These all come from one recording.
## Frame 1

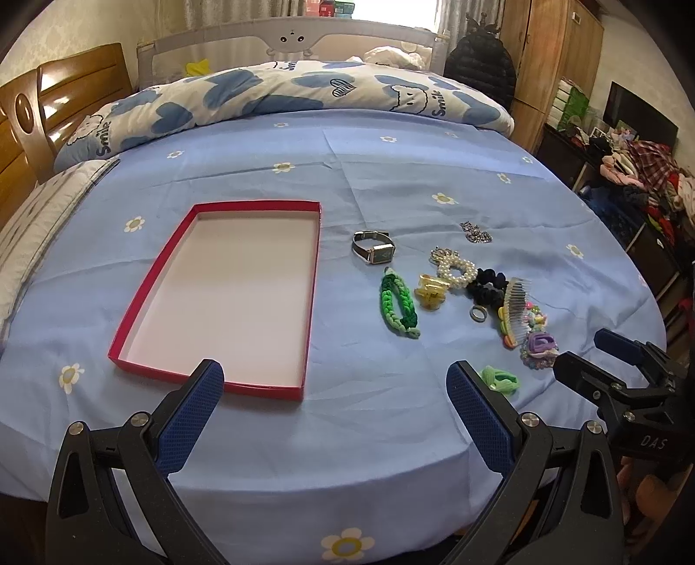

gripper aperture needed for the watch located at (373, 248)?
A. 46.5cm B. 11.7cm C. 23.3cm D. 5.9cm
D
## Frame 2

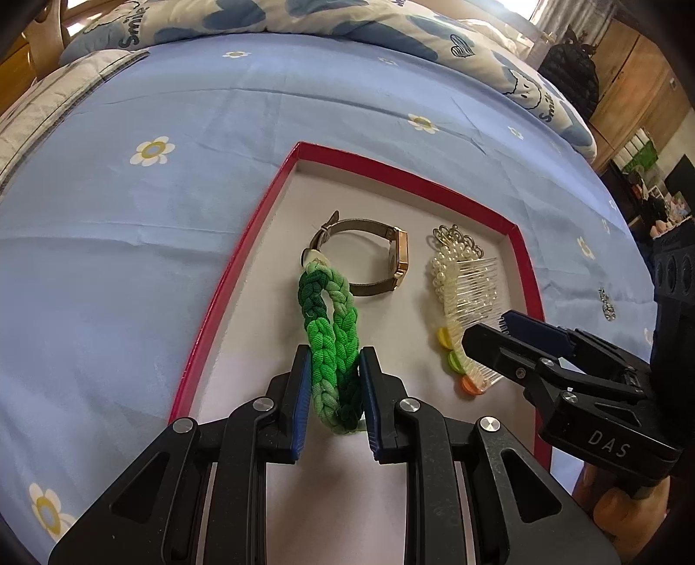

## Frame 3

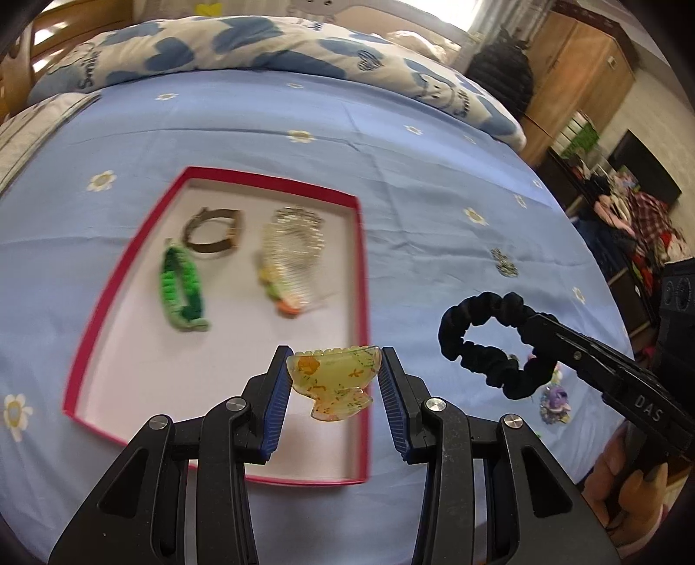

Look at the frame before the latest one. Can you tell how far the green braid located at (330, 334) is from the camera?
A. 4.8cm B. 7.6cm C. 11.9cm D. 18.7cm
C
